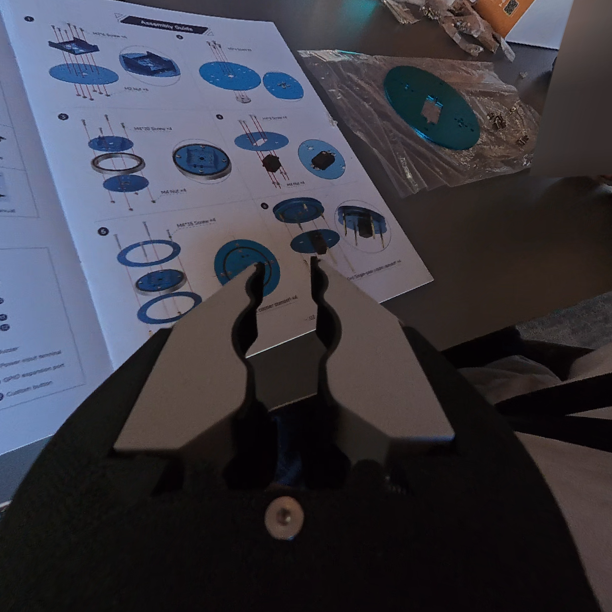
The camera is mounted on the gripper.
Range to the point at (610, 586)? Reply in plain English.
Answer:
That's 163 millimetres.
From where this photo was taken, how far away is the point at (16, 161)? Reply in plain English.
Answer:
It's roughly 154 millimetres from the lens.
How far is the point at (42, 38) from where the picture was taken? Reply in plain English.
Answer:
That's 190 millimetres.
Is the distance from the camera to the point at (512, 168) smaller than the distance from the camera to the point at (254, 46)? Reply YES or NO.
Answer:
NO.
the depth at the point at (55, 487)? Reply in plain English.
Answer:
Close to 56 millimetres.
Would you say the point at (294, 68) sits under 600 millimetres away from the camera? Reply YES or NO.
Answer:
YES.
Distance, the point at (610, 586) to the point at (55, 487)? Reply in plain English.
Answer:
Somewhere around 237 millimetres.
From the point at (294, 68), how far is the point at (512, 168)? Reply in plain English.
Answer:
Straight line: 251 millimetres.
